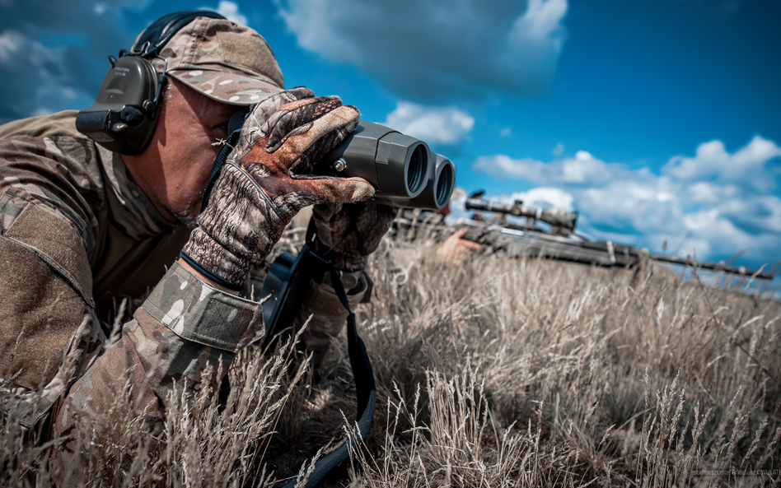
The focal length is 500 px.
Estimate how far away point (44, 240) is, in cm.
39.3
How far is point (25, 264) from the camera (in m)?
0.378
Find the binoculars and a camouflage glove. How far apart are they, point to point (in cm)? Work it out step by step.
Binoculars: at (392, 166), depth ≈ 42.1 cm
Camouflage glove: at (270, 182), depth ≈ 42.2 cm
Difference across the image ≈ 10.4 cm
Depth difference = 42.2 − 42.1 = 0.1 cm
Total distance = √(difference across the image² + depth difference²) = √(10.4² + 0.1²) = 10.4 cm
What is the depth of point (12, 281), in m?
0.372
